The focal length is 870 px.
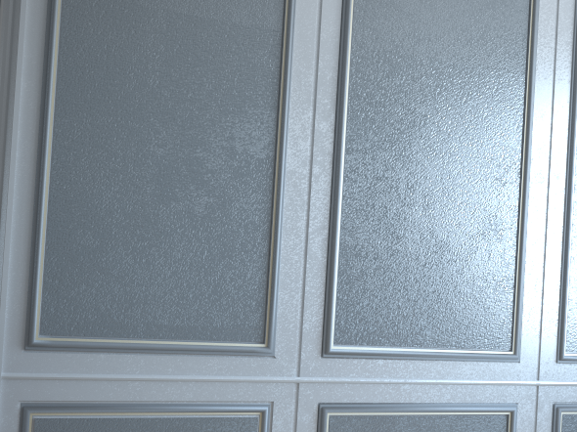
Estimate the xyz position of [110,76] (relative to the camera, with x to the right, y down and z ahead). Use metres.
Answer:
(-0.55, -0.43, 2.69)

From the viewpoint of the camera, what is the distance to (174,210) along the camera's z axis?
2.76 meters

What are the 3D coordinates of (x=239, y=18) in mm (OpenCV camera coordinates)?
(-164, -651, 2886)

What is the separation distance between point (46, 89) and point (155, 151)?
0.38 meters

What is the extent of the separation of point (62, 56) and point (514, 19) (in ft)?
5.70

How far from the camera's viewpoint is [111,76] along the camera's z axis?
8.83 feet

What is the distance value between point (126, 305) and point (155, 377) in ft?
0.81

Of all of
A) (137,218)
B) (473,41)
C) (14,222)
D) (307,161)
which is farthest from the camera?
(473,41)

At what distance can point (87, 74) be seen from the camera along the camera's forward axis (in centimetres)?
266

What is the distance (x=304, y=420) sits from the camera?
9.61ft

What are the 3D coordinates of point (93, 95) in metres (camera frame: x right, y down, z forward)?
(-0.60, -0.37, 2.66)

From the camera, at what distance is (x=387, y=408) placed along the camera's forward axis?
3058 mm

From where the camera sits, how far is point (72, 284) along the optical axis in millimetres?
2609

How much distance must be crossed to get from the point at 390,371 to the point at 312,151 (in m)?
0.83

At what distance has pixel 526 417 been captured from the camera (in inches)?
131

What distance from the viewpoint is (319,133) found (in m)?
3.00

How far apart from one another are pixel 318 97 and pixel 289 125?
5.9 inches

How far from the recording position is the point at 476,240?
10.7 ft

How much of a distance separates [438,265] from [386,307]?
0.26 meters

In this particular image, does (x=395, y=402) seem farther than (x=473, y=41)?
No

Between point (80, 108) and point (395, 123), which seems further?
point (395, 123)

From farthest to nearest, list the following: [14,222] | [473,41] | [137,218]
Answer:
[473,41] → [137,218] → [14,222]

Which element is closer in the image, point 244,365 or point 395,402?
point 244,365
